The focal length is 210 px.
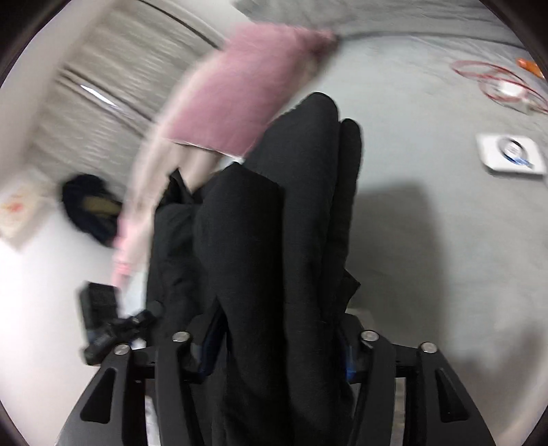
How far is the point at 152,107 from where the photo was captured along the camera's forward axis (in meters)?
1.532

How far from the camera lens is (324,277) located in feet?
0.303

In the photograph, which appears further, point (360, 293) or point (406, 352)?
point (360, 293)

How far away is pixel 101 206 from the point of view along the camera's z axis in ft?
5.444

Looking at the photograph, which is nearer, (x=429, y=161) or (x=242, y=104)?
(x=429, y=161)

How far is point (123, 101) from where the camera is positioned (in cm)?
134.2

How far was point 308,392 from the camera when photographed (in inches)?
2.52

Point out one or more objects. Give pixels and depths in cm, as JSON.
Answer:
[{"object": "black garment", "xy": [274, 219], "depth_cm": 9.6}, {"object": "pink cushion", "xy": [239, 100], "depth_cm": 48.6}, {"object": "grey sheet", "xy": [427, 213], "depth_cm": 18.0}]

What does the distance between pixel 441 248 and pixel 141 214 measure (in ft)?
3.446

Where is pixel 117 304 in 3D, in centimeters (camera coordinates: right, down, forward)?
(-25.0, 10.2, 25.5)

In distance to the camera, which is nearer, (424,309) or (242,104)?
(424,309)

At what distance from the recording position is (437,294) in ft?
0.477

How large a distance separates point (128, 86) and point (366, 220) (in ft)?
7.791

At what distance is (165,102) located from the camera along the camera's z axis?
1555 mm

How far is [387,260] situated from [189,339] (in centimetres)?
19.3

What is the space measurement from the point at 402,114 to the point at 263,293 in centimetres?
34.2

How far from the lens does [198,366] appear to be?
0.207 ft

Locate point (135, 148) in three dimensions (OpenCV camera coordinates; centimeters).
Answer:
(-147.0, -96.6, 172.0)
